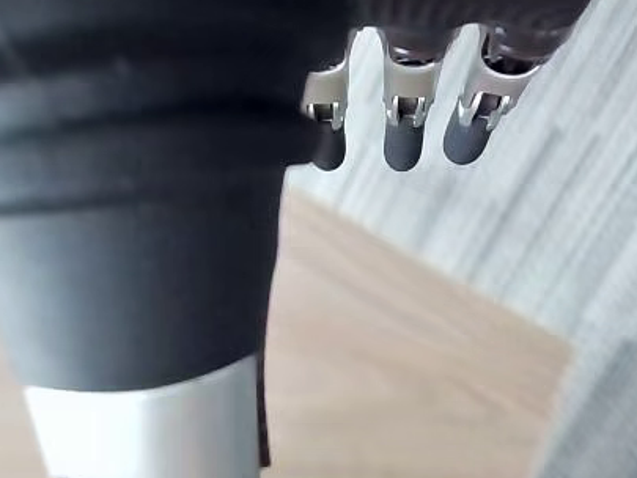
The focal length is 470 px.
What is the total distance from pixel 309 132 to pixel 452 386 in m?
0.50

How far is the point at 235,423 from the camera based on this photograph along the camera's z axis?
6.7 centimetres

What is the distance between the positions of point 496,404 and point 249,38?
0.60 metres

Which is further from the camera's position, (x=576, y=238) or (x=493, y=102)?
(x=576, y=238)

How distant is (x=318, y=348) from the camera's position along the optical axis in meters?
0.40

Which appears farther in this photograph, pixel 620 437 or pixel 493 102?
pixel 620 437

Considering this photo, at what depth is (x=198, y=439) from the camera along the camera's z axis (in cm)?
6.3

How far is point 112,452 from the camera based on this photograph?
0.196 feet

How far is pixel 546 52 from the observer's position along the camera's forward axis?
0.12 metres

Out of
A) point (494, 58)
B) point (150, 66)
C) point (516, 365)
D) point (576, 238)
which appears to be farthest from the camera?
point (576, 238)

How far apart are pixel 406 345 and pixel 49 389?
424 millimetres

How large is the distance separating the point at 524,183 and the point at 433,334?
44.0 cm

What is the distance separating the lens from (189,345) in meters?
0.06

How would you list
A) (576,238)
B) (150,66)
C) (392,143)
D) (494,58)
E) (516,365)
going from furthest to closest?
(576,238)
(516,365)
(392,143)
(494,58)
(150,66)

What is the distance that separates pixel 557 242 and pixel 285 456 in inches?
21.91

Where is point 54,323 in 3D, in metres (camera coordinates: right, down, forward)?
(-0.032, 0.010, 0.058)

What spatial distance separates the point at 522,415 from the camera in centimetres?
59.8

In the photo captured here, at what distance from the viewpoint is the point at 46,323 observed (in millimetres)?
58

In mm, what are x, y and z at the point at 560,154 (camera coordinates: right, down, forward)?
(391, -135, 770)

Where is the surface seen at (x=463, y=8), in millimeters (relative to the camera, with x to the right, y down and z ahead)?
(25, -39, 84)

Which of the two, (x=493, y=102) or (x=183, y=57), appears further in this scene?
(x=493, y=102)

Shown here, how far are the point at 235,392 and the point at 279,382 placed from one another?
327 mm

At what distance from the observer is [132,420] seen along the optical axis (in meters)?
0.06
